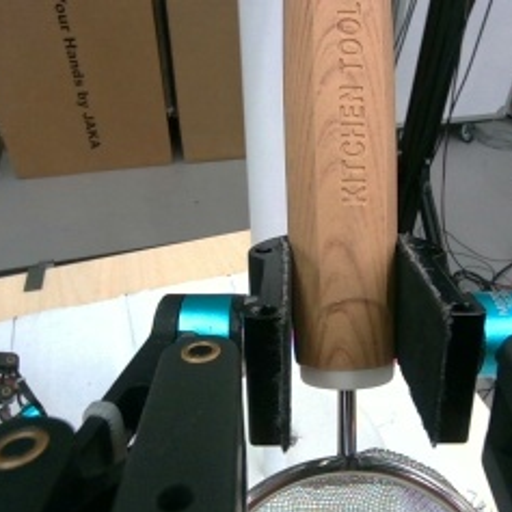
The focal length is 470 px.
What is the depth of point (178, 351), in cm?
7.0
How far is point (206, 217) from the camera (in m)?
1.752
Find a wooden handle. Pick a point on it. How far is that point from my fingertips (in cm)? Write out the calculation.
Where the fingertips would meet: pixel (330, 286), depth ~ 11.2 cm
Wooden handle: pixel (340, 102), depth ~ 9.6 cm
Ahead = object depth - fingertip depth = 9.6 - 11.2 = -1.6 cm
Right of the fingertips ~ 0.1 cm
Down from the fingertips ~ -3.8 cm
Total distance = sqrt(ahead**2 + right**2 + down**2) = sqrt((-1.6)**2 + 0.1**2 + (-3.8)**2) = 4.1 cm
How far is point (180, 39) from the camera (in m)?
1.687
